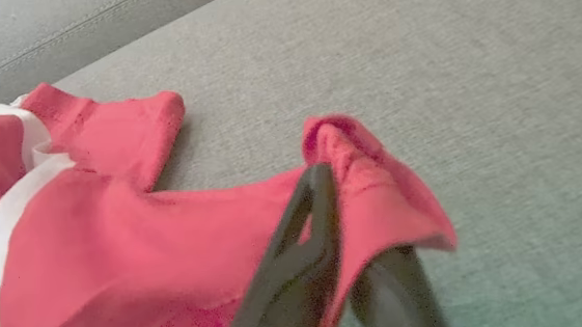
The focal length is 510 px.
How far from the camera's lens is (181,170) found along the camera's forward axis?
0.227 meters

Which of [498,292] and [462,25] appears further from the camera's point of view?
[462,25]

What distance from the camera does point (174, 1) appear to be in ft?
1.681

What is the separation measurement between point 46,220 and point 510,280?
138 mm

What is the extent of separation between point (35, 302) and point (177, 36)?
22.7 centimetres

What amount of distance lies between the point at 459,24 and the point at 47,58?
1.435 feet

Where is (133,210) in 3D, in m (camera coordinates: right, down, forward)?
(-0.047, 0.014, 0.161)

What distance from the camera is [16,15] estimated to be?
1.772ft

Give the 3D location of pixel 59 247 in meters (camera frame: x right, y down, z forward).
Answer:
(-0.064, 0.023, 0.150)

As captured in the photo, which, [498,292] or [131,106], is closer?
[498,292]

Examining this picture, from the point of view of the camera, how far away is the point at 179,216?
0.152 meters

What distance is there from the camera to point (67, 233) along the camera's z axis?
0.155 metres

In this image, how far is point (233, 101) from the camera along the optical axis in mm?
248

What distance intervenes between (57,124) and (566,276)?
22.0 cm

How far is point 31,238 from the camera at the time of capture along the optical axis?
153 millimetres

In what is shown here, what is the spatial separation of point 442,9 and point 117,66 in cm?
20.2

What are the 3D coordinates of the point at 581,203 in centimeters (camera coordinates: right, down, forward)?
(9.1, 1.3, 15.3)

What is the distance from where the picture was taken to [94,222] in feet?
0.524

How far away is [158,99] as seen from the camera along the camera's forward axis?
0.778ft
